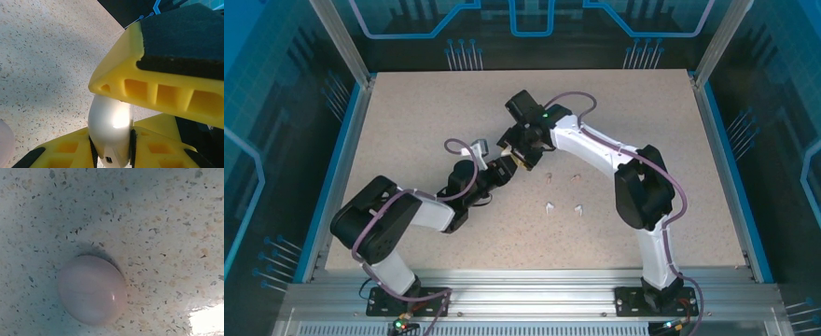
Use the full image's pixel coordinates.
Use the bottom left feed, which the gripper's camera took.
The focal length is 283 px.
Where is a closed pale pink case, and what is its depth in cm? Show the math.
Location: (93, 289)
Edges: (57, 290), (126, 290)
Size in pixels = 126 - 57 = 69 px
Actual size ≈ 4.6 cm
Distance from the camera = focal length * actual size / size in pixels = 283 * 4.6 / 69 = 18.9 cm
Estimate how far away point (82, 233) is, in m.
0.19
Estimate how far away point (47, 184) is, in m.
0.18
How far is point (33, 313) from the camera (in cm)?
24.2
